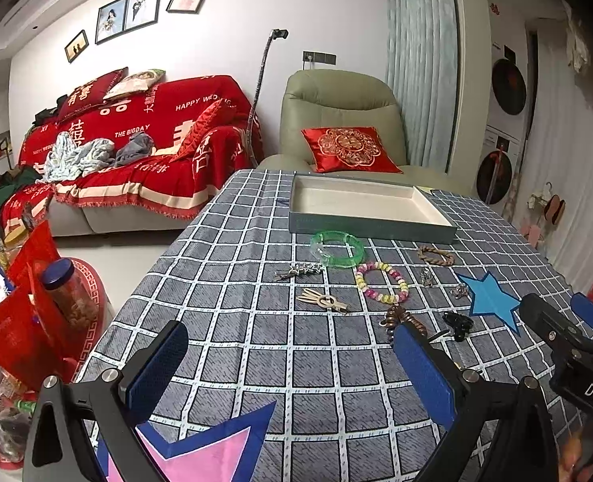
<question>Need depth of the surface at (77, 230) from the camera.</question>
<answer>From the lens, the surface at (77, 230) is about 1.09 m away.</answer>
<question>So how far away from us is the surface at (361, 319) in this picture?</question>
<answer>The estimated depth of the surface at (361, 319) from the camera is 0.24 m.</answer>
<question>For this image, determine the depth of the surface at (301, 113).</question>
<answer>Along the camera's viewing axis, the surface at (301, 113) is 1.31 m out.</answer>
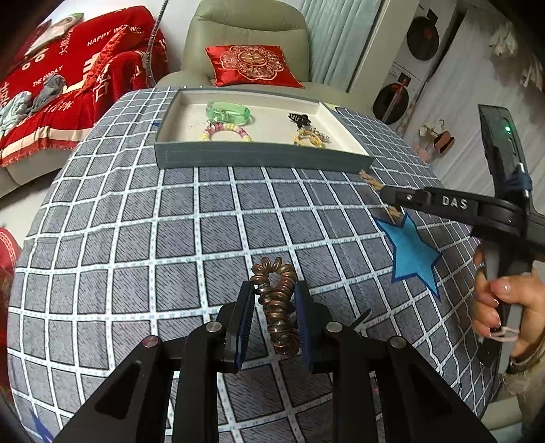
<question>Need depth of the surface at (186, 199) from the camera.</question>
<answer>From the lens, the surface at (186, 199) is about 0.19 m away.</answer>
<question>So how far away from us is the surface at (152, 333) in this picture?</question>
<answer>The estimated depth of the surface at (152, 333) from the camera is 0.12 m.</answer>
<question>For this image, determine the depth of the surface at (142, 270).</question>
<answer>Along the camera's viewing axis, the surface at (142, 270) is 0.14 m out.</answer>
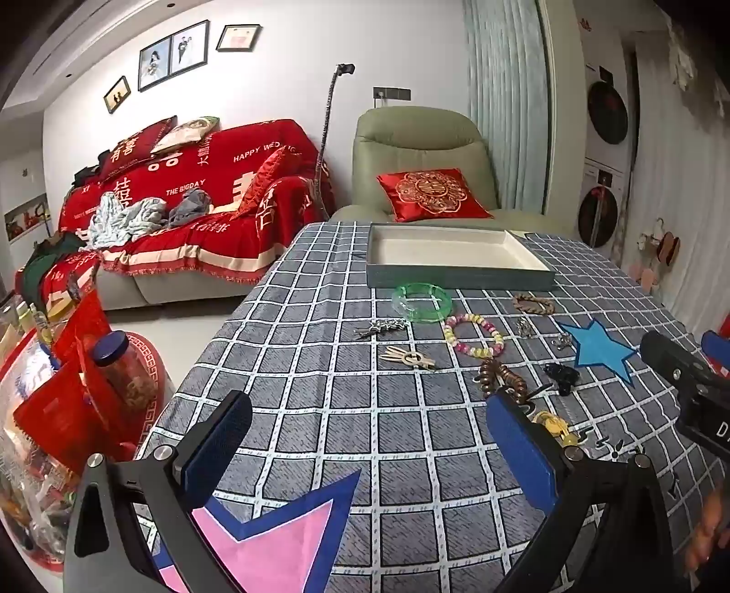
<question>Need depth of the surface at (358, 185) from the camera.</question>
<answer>From the lens, the surface at (358, 185) is about 1.35 m away.</answer>
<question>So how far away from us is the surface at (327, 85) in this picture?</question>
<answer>The estimated depth of the surface at (327, 85) from the camera is 1.44 m.</answer>
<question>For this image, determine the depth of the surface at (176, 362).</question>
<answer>Along the camera's viewing axis, the surface at (176, 362) is 1.03 m out.</answer>
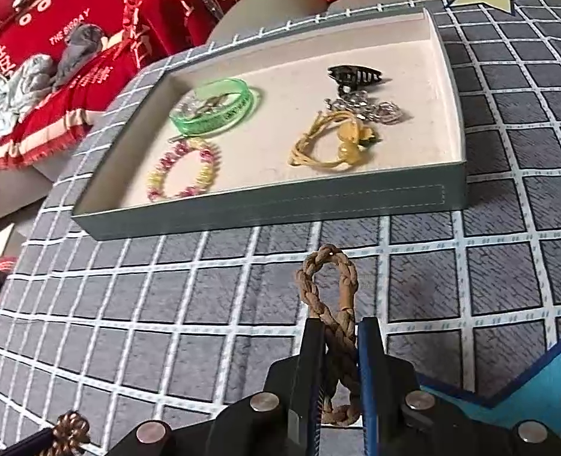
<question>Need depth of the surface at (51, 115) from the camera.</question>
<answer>From the lens, the surface at (51, 115) is about 1.14 m away.</answer>
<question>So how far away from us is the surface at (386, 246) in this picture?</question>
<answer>The estimated depth of the surface at (386, 246) from the camera is 0.19 m.</answer>
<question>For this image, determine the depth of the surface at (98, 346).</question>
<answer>Along the camera's viewing axis, the surface at (98, 346) is 0.23 m out.</answer>
